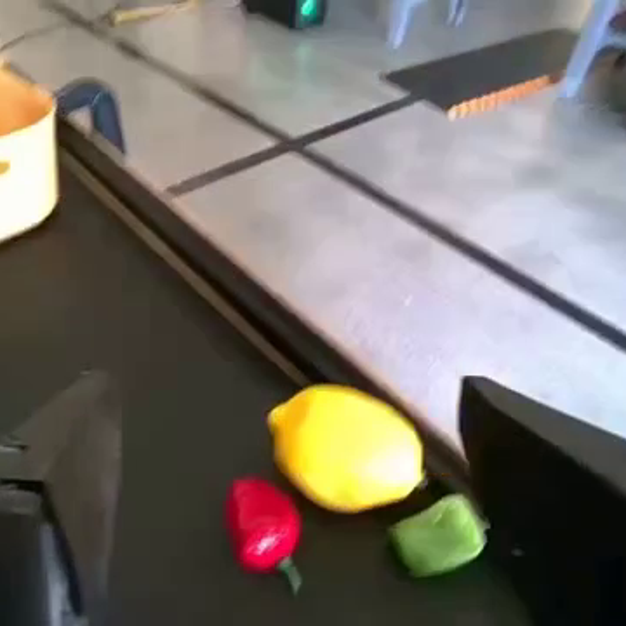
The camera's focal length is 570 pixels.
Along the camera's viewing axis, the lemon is 25 cm out.
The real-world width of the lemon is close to 6 cm.
